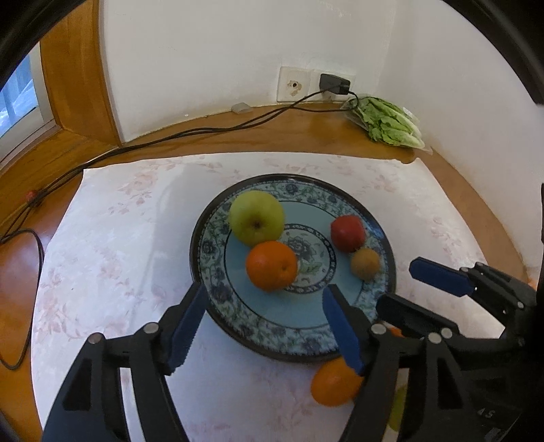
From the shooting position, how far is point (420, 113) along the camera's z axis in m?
0.429

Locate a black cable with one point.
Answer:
(204,131)

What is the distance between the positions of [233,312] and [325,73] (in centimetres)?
54.2

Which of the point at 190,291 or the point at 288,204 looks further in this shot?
the point at 288,204

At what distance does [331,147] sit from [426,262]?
252 millimetres

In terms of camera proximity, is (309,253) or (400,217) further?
(400,217)

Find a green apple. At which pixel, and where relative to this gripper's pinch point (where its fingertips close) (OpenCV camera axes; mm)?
[257,218], offset (-4, -45, 16)

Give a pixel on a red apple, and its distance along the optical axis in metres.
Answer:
(347, 233), 0.163 metres

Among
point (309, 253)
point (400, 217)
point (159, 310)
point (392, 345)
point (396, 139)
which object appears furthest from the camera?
point (396, 139)

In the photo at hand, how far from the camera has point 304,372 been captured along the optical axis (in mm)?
121

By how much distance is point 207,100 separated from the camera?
323mm

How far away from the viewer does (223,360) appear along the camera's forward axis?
0.400ft

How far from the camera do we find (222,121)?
13.13 inches

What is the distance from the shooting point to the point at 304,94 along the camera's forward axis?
0.413m

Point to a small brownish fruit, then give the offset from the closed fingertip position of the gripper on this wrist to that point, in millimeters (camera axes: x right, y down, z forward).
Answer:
(364,264), offset (81, -10, 21)

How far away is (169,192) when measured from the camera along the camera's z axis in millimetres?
210

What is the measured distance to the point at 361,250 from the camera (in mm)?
157

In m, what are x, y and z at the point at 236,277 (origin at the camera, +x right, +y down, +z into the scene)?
(-0.020, 0.034, 0.155)

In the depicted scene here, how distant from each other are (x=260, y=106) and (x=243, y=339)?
0.427 meters

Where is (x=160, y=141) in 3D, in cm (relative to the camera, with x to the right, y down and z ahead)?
(-16.4, -14.4, 28.1)

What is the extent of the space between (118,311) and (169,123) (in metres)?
0.325

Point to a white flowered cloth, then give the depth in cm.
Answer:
(119, 272), 14.7 cm

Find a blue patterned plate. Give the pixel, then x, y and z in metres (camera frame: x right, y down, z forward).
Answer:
(238, 313), at (-0.017, 0.056, 0.136)
